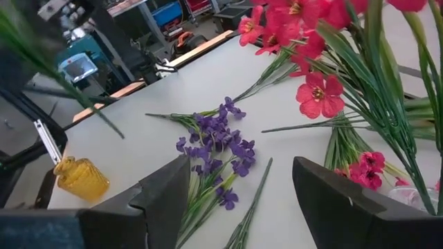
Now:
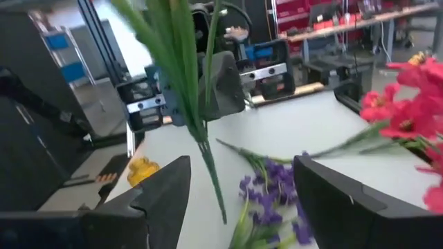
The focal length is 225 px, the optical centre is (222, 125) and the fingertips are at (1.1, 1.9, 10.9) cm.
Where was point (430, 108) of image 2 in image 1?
[280, 19]
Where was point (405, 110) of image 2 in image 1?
[267, 27]
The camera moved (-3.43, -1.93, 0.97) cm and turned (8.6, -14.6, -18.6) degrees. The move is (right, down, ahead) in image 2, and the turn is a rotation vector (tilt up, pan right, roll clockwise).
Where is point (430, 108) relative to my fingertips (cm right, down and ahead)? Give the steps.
In image 1: (280, 19)
Lens distortion: small
Without the rotation = (280, 19) rotated by (-8.6, 14.6, 18.6) degrees = (370, 82)
Parallax in x = 370 − 430 = -60 px
Pixels from centre = 370 − 222 = 148 px
Depth = (focal length × move right − pixels from centre × move ahead) ÷ parallax = (225 × (-3.43) − 148 × 0.97) ÷ (-60) = (-771.75 − 143.56) ÷ (-60) = -915.31 ÷ (-60) = 15.3 cm
Right of the camera ≈ 14.4 cm
Down from the camera ≈ -1.2 cm
From the fingertips = (right, down, depth) − fingertips = (14.4, -1.2, 15.3) − (1.1, 1.9, 10.9) = (13.3, -3.1, 4.4) cm
Is that point where the fingertips would close? no
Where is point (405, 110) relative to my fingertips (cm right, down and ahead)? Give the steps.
In image 1: (267, 27)
Lens distortion: small
Without the rotation = (267, 27) rotated by (-8.6, 14.6, 18.6) degrees = (353, 86)
Parallax in x = 353 − 405 = -52 px
Pixels from centre = 353 − 222 = 131 px
Depth = (focal length × move right − pixels from centre × move ahead) ÷ parallax = (225 × (-3.43) − 131 × 0.97) ÷ (-52) = (-771.75 − 127.07) ÷ (-52) = -898.82 ÷ (-52) = 17.3 cm
Right of the camera ≈ 14.3 cm
Down from the camera ≈ -1.2 cm
From the fingertips = (right, down, depth) − fingertips = (14.3, -1.2, 17.3) − (1.1, 1.9, 10.9) = (13.2, -3.1, 6.4) cm
Is that point where the fingertips would close? no
